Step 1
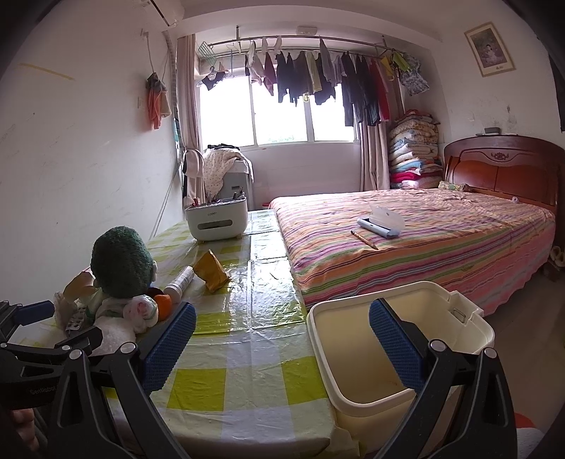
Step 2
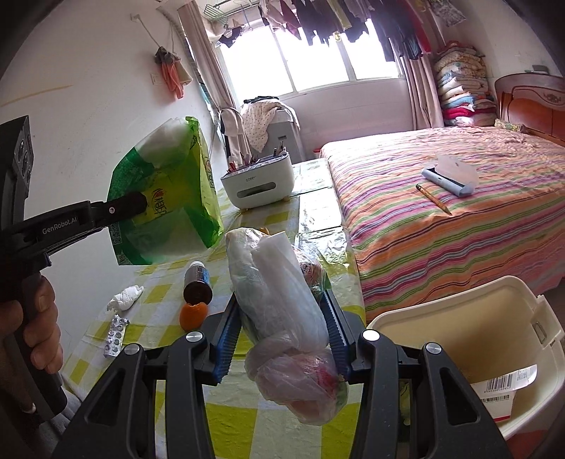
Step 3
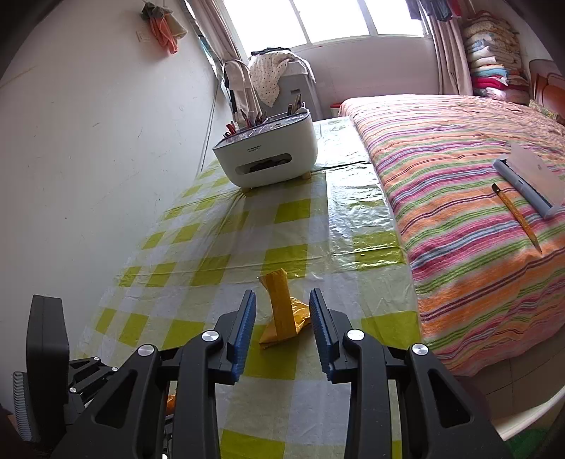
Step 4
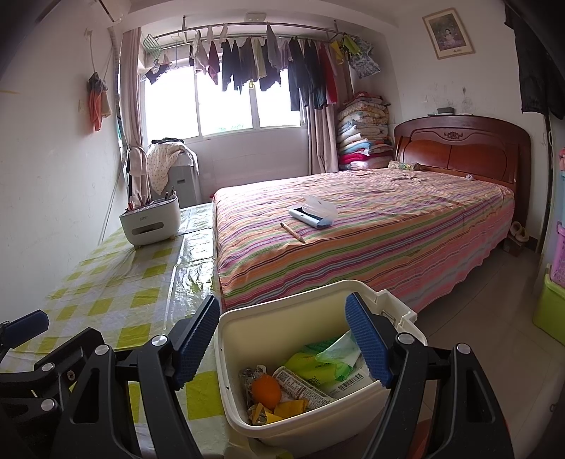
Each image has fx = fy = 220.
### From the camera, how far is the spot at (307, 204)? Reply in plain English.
From where the picture was taken, the spot at (307, 204) is about 63.7 centimeters away.

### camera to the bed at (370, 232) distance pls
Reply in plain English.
The camera is separated from the bed at (370, 232) by 51.3 centimeters.

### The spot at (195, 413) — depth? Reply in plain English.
The image puts the spot at (195, 413) at a depth of 13.9 centimeters.

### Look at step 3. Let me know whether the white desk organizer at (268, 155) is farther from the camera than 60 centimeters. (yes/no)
no

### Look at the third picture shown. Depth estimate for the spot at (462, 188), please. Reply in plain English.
The depth of the spot at (462, 188) is 24.1 centimeters.

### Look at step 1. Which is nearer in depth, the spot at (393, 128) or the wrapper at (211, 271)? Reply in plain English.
Of the spot at (393, 128) and the wrapper at (211, 271), the one in front from the camera's view is the wrapper at (211, 271).

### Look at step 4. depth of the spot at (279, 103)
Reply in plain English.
The spot at (279, 103) lies at roughly 266.9 centimeters from the camera.

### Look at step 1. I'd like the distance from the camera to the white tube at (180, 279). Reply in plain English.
The white tube at (180, 279) has a depth from the camera of 36.0 centimeters.

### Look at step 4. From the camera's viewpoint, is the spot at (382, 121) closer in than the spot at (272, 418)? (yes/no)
no

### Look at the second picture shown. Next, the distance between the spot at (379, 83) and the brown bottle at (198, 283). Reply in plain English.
A straight line from the spot at (379, 83) to the brown bottle at (198, 283) would be 300.3 centimeters long.

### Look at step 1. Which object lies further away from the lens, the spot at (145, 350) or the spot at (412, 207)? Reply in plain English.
Of the pair the spot at (145, 350) and the spot at (412, 207), the one farther out is the spot at (412, 207).

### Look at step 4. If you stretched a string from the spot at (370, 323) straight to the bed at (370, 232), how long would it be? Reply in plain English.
The bed at (370, 232) lies at a distance from the spot at (370, 323) of about 46.9 centimeters.

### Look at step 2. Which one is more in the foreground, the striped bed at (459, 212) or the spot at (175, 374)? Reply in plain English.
Depth-wise, of the striped bed at (459, 212) and the spot at (175, 374), the nearer is the spot at (175, 374).

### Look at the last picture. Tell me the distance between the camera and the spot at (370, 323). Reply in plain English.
The camera's distance to the spot at (370, 323) comes out to 8.5 centimeters.

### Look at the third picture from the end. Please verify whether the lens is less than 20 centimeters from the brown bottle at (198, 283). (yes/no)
no

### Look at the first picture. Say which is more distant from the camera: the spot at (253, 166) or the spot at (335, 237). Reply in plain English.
Of the pair the spot at (253, 166) and the spot at (335, 237), the one farther out is the spot at (253, 166).

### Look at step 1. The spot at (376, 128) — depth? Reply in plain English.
The z-distance from the camera to the spot at (376, 128) is 252.6 centimeters.

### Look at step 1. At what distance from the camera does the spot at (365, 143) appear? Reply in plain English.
The depth at the spot at (365, 143) is 266.1 centimeters.

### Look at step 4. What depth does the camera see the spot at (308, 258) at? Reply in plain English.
The z-distance from the camera to the spot at (308, 258) is 45.6 centimeters.

